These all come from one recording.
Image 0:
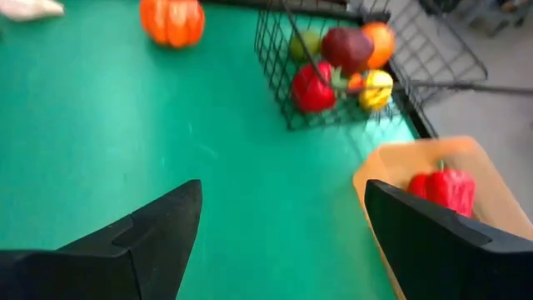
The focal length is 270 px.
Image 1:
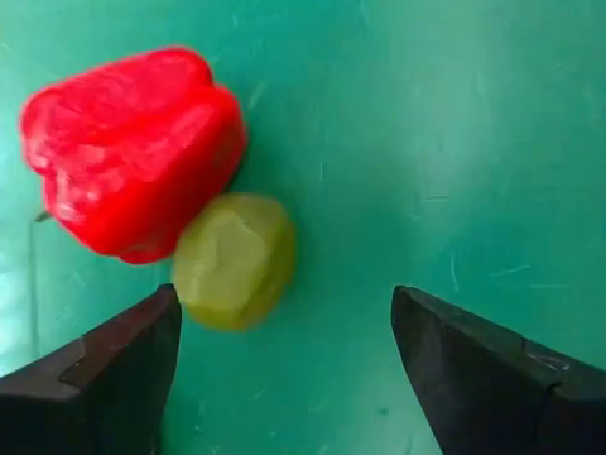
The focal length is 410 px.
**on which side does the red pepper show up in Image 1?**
Left

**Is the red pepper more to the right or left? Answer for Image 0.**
Right

